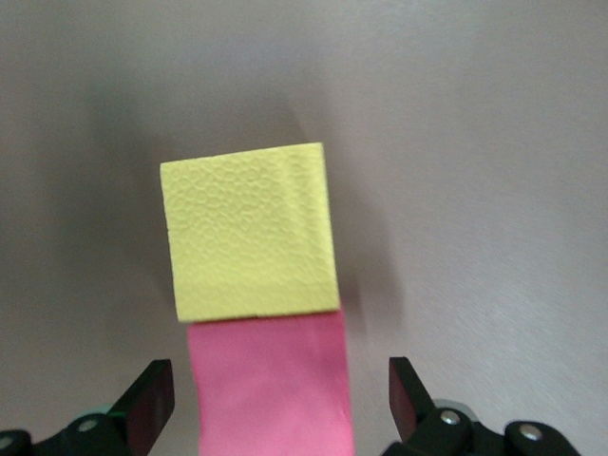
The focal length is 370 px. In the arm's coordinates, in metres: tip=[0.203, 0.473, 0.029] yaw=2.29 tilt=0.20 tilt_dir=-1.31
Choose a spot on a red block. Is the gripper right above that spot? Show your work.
Red block: at (268, 385)
Spot straight below the gripper: (282, 363)
Error right in the picture ≈ 0.001 m
Error up in the picture ≈ 0.002 m
Picture right, in the arm's axes = (cos(yaw), sin(yaw)) = (cos(2.29), sin(2.29)) = (-0.659, 0.752)
Picture up, in the arm's axes = (-sin(yaw), cos(yaw)) = (-0.752, -0.659)
Move = error right · picture right + error up · picture up = 0.001 · (-0.659, 0.752) + 0.002 · (-0.752, -0.659) = (-0.002, -0.001) m
Goal = tip + move = (0.203, 0.473) + (-0.002, -0.001) = (0.201, 0.472) m
Distance to move = √((-0.002)² + (-0.001)²) = 0.002 m
Lined up (within 0.02 m)? 0.002 < 0.02, so yes
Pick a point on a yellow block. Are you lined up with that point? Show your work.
Yellow block: at (249, 231)
Spot straight below the gripper: (282, 363)
Error right in the picture ≈ -0.003 m
Error up in the picture ≈ 0.060 m
Picture right, in the arm's axes = (cos(yaw), sin(yaw)) = (cos(2.29), sin(2.29)) = (-0.659, 0.752)
Picture up, in the arm's axes = (-sin(yaw), cos(yaw)) = (-0.752, -0.659)
Move = error right · picture right + error up · picture up = -0.003 · (-0.659, 0.752) + 0.060 · (-0.752, -0.659) = (-0.043, -0.042) m
Goal = tip + move = (0.203, 0.473) + (-0.043, -0.042) = (0.160, 0.431) m
Distance to move = √((-0.043)² + (-0.042)²) = 0.060 m
Lined up (within 0.02 m)? 0.060 ≥ 0.02, so no
